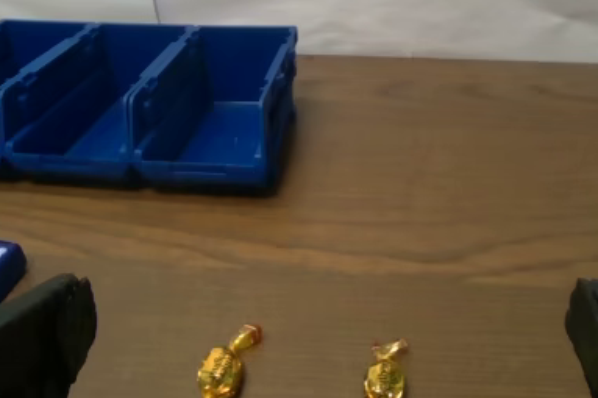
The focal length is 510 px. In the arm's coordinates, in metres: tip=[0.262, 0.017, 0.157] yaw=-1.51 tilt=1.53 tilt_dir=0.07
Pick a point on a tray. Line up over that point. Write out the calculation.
Tray: at (88, 105)
Going straight down, the gripper lands: below the image
Error right in the image ≈ -0.230 m
Error up in the image ≈ 0.321 m
Image right, in the arm's axes = (cos(yaw), sin(yaw)) = (cos(-1.51), sin(-1.51)) = (0.061, -0.998)
Image up, in the arm's axes = (-sin(yaw), cos(yaw)) = (0.998, 0.061)
Move = error right · image right + error up · image up = -0.230 · (0.061, -0.998) + 0.321 · (0.998, 0.061) = (0.306, 0.249) m
Goal = tip + move = (0.262, 0.017) + (0.306, 0.249) = (0.568, 0.266) m
Distance to move = √(0.306² + 0.249²) = 0.395 m
Lined up already (within 0.02 m)? 0.395 ≥ 0.02, so no
